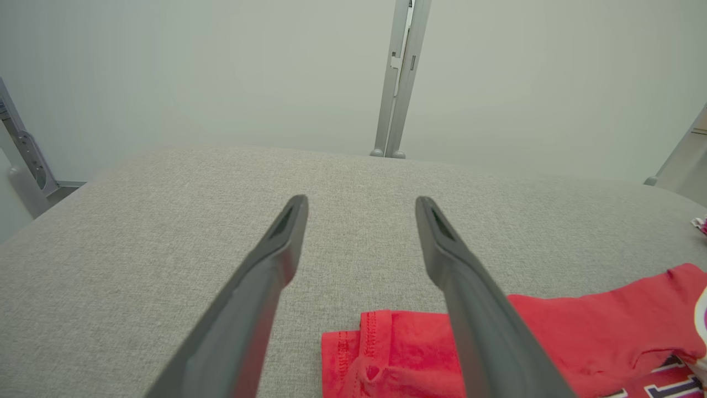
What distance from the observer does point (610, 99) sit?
0.751 m

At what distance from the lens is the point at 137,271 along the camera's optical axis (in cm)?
22.8

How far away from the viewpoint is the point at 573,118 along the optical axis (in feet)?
2.554

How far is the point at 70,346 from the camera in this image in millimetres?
175

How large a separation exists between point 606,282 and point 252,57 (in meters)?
0.769

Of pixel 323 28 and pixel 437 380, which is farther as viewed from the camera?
pixel 323 28

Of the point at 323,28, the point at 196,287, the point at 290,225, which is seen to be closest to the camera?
the point at 290,225

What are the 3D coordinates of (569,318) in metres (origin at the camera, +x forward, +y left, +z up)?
(0.209, -0.173, -0.102)

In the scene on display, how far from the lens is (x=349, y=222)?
0.303 m

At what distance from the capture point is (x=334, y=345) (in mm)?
182

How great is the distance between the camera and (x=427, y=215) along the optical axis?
93 millimetres

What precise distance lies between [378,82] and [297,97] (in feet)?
0.717

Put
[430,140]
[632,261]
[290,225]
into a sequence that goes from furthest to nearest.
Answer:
[430,140]
[632,261]
[290,225]

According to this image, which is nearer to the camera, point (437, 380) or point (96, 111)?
point (437, 380)

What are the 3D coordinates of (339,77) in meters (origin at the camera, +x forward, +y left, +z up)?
(0.697, 0.035, 0.292)

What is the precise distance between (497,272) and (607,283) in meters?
0.120

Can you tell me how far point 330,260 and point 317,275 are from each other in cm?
2.0

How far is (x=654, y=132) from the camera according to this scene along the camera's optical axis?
2.685ft

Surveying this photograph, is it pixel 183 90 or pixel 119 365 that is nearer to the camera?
pixel 119 365

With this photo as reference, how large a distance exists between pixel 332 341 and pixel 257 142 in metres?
0.690

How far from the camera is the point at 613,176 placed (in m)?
0.902

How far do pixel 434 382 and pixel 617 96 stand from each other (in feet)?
3.308

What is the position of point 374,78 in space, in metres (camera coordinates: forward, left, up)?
(0.703, -0.057, 0.292)
